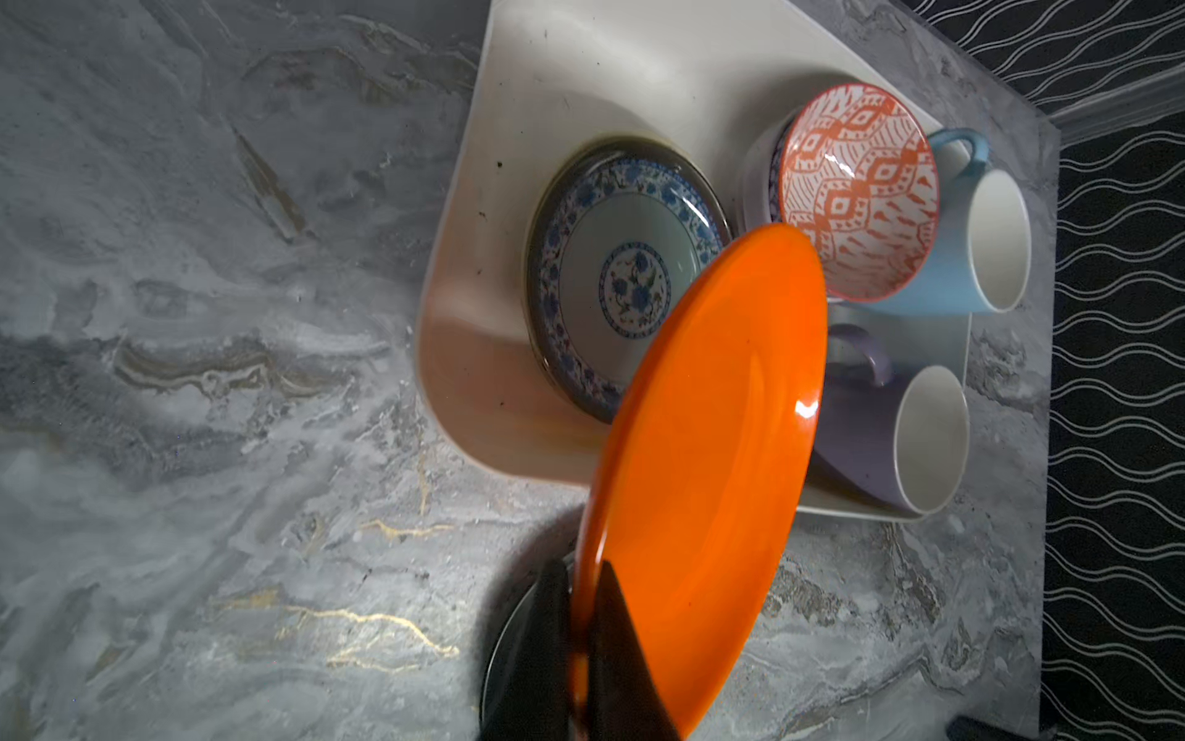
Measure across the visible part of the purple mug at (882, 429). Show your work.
Physical span: about 7.6 cm
Edges: (856, 486), (910, 371)
Span in the image = sqrt((910 - 856)^2 + (486 - 371)^2) = 127 px
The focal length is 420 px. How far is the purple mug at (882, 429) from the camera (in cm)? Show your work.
Depth = focal length * physical span / span in the image = 420 * 7.6 / 127 = 25.1 cm
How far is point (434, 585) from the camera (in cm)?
22.4
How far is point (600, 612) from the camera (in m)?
0.07
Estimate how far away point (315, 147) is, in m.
0.20
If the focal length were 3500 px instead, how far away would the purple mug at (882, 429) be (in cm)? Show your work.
Depth = focal length * physical span / span in the image = 3500 * 7.6 / 127 = 209.4 cm
